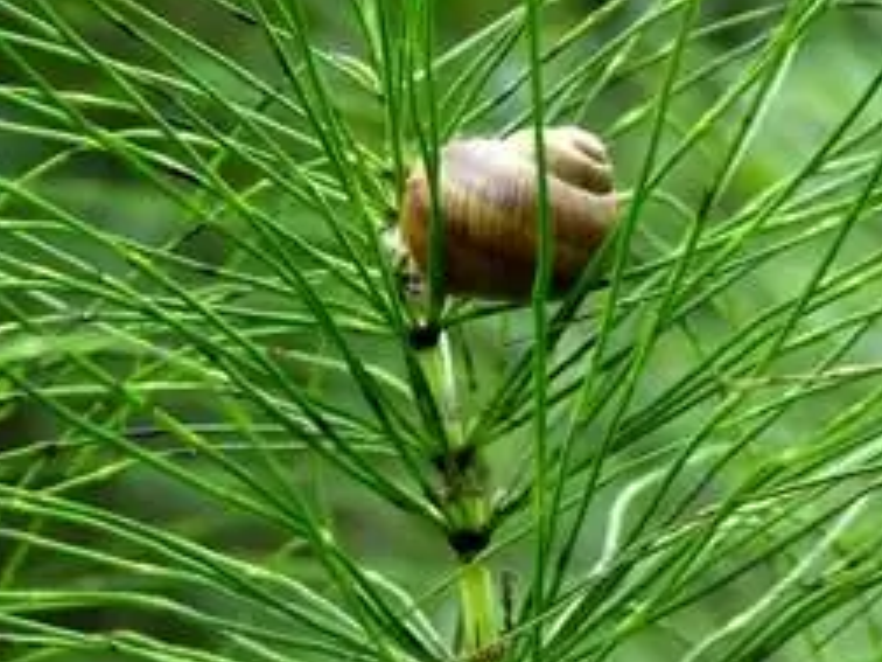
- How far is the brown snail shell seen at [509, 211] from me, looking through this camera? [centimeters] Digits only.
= 84.7
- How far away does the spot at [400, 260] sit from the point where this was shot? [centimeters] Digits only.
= 87.4
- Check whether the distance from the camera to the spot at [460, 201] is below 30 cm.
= No.
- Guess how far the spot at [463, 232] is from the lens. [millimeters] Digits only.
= 846
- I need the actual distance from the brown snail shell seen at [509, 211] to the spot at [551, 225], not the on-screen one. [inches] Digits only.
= 0.4
